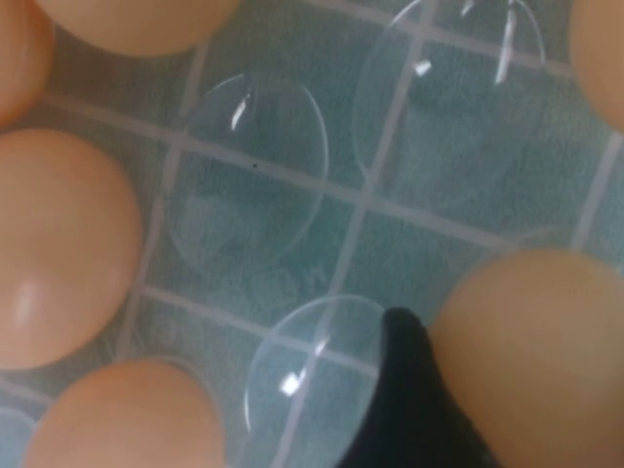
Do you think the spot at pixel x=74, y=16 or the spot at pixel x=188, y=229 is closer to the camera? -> the spot at pixel x=74, y=16
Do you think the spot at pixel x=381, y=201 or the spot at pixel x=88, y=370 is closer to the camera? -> the spot at pixel x=381, y=201
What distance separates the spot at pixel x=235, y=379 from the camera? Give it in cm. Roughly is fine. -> about 15 centimeters
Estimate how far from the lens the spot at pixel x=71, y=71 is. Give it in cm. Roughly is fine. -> about 14 centimeters
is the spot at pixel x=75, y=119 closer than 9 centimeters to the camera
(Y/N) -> N
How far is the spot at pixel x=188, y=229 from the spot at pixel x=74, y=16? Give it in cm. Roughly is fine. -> about 5 centimeters
